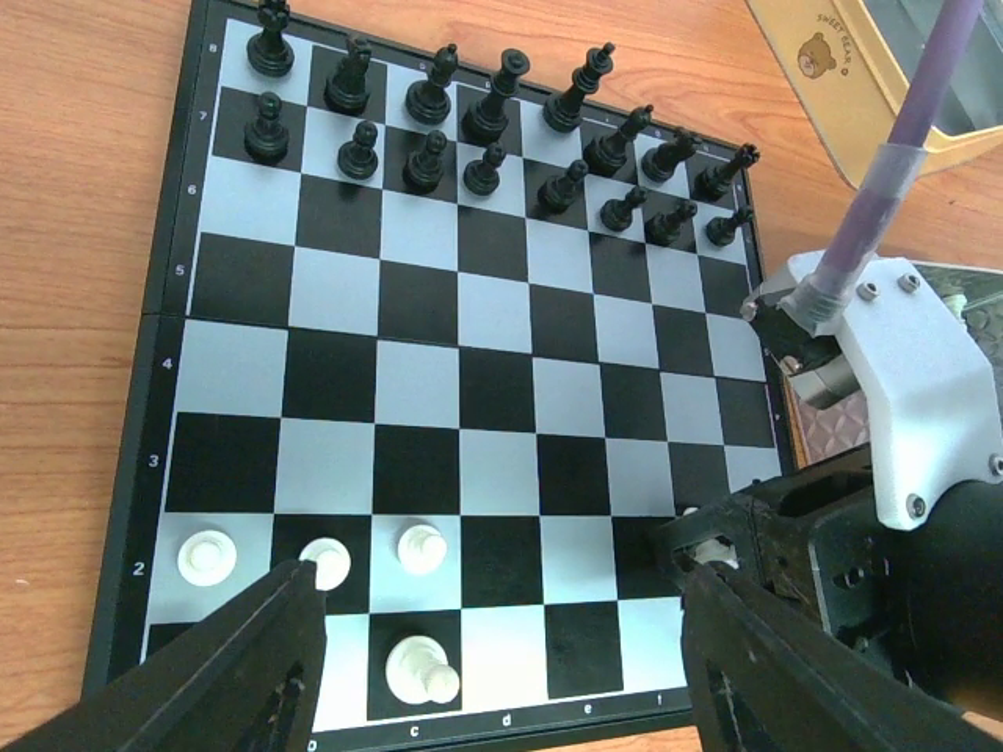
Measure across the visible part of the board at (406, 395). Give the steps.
True size ≈ 27.4 cm
Opposite edges: (137, 353), (790, 457)
Size in the image = sqrt((790 - 137)^2 + (457 - 353)^2) = 661 px
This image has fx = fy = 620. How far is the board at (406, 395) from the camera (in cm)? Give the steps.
Distance from the camera = focal length * true size / size in the image = 620 * 27.4 / 661 = 25.7 cm
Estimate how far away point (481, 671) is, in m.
0.21
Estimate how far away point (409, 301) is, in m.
0.24
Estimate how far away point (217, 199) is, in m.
0.22
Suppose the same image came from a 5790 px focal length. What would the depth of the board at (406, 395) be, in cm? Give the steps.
Distance from the camera = focal length * true size / size in the image = 5790 * 27.4 / 661 = 240.0 cm
